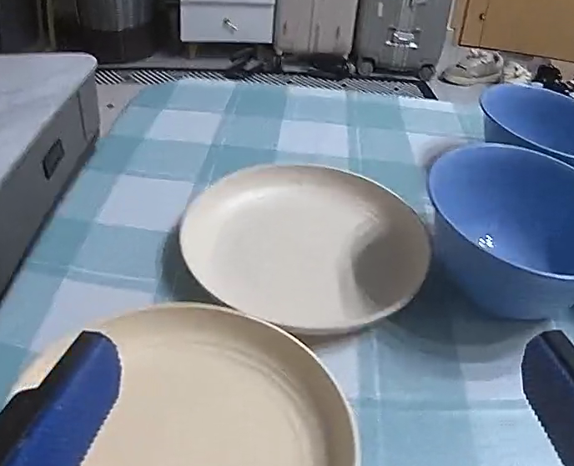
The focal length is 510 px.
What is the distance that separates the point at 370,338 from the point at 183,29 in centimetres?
168.4

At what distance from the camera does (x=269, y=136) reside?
0.562 meters

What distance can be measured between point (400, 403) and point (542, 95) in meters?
0.410

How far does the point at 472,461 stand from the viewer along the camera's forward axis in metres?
0.278

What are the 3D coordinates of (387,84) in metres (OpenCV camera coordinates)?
(0.370, -0.547, 1.810)

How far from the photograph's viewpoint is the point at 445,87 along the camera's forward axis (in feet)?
6.064

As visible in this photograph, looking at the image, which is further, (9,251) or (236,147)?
(9,251)

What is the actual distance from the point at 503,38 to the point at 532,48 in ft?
0.612

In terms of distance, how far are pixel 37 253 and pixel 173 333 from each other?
160 millimetres

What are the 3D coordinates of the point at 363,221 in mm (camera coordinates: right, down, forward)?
(67, -10, 448)

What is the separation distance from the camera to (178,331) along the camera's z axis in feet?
1.043

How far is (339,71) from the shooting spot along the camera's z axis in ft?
6.020

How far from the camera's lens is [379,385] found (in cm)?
32.2

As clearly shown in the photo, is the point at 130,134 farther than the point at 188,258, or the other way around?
the point at 130,134

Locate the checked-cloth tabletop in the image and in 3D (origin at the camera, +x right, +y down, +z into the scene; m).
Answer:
(451, 437), at (0.101, 0.130, 0.292)

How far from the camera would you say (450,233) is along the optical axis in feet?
1.074

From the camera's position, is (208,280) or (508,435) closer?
(508,435)

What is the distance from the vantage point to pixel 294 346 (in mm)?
296
